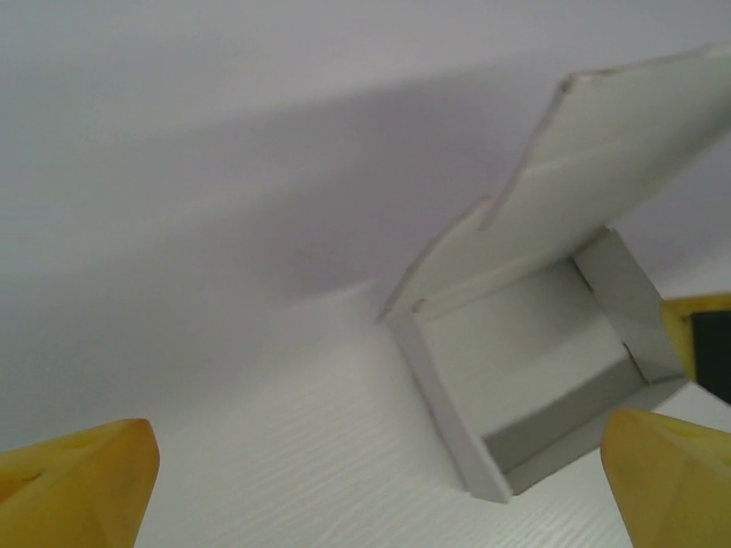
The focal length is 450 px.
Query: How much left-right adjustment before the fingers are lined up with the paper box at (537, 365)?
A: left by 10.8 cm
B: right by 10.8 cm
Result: B
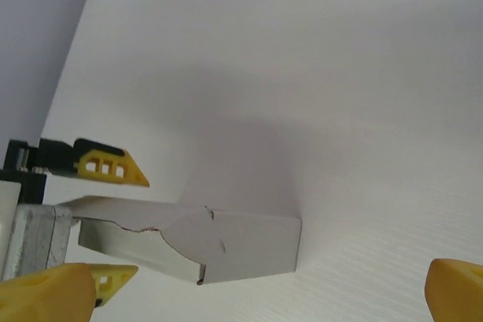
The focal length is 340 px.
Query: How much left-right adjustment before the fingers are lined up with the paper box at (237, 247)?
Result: left by 1.2 cm
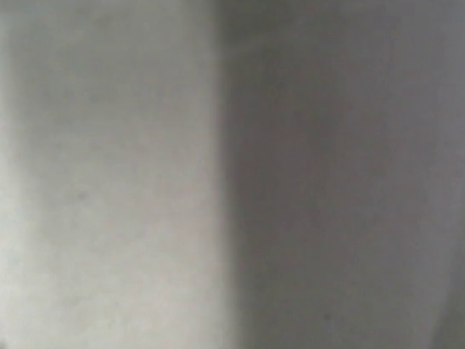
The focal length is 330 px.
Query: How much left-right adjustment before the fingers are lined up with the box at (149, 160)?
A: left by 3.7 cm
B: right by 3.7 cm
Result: A
